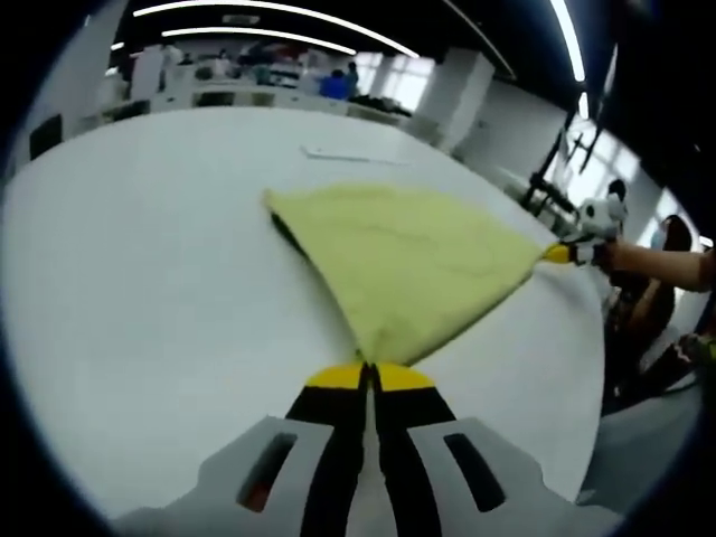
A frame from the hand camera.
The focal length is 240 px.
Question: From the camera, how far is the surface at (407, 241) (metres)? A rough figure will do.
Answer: around 0.23 meters

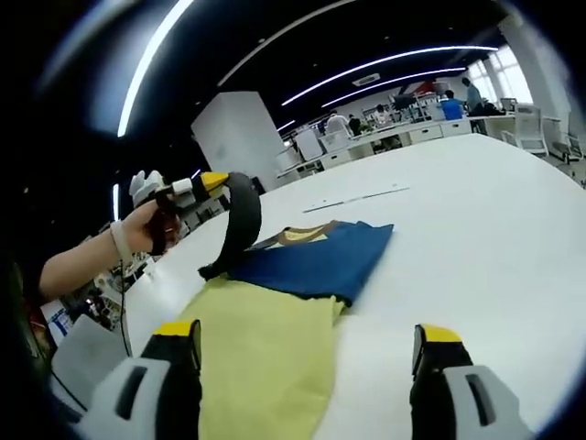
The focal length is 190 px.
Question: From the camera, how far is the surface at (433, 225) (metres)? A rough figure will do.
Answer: around 0.22 meters

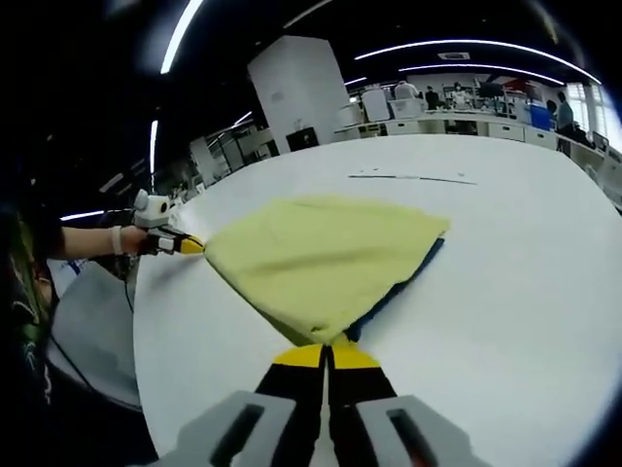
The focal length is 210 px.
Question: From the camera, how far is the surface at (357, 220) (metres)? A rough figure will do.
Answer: around 0.27 meters

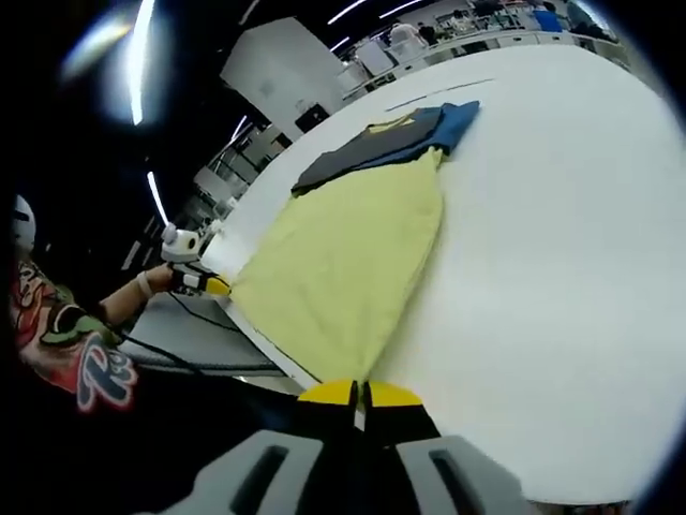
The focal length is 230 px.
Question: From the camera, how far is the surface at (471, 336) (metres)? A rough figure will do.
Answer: around 0.10 meters

